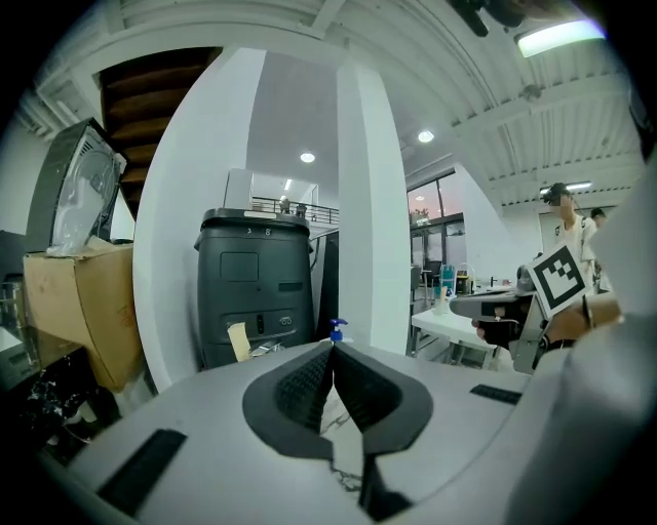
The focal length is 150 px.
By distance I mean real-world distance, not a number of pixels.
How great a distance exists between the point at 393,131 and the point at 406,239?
538 mm

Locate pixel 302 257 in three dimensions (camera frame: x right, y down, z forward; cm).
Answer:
(-14.0, -3.0, 75.0)

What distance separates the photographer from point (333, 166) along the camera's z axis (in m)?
5.135

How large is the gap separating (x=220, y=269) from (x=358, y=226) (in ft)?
1.894

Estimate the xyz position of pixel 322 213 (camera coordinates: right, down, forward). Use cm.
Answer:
(-30.0, -188.2, 564.0)

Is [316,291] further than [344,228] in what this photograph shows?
Yes

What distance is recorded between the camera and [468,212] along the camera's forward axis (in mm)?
3720

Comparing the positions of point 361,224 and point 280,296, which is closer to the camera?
point 361,224

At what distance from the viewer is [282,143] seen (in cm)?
392.2

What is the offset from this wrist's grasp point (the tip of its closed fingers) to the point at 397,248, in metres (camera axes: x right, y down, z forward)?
(0.239, -0.110, 0.437)

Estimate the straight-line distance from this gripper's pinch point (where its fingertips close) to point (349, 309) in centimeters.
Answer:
52.6

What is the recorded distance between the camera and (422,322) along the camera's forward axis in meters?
0.780

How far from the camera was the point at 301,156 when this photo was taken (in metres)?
4.547

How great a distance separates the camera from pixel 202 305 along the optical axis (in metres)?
0.535

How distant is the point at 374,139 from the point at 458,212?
216.77 inches

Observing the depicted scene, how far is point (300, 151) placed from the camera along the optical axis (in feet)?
14.213

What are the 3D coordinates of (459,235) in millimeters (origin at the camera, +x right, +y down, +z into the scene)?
(4225, -946, 4218)

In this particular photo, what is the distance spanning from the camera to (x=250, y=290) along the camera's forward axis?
60.4 cm

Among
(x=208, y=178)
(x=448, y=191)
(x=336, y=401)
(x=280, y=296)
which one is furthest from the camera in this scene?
(x=448, y=191)

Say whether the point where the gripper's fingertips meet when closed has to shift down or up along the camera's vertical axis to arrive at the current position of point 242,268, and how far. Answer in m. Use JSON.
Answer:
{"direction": "up", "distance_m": 0.036}

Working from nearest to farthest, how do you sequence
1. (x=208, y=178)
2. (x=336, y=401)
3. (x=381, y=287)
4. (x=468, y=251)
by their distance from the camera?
(x=336, y=401) → (x=381, y=287) → (x=208, y=178) → (x=468, y=251)

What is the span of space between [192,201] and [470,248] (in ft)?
19.190

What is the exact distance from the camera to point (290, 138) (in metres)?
3.817

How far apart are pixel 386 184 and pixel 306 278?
1.803 feet

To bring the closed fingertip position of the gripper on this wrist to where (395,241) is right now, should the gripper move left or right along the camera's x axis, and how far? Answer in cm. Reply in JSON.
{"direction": "right", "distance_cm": 23.0}

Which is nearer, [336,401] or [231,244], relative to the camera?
[336,401]

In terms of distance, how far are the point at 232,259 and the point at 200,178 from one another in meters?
0.669
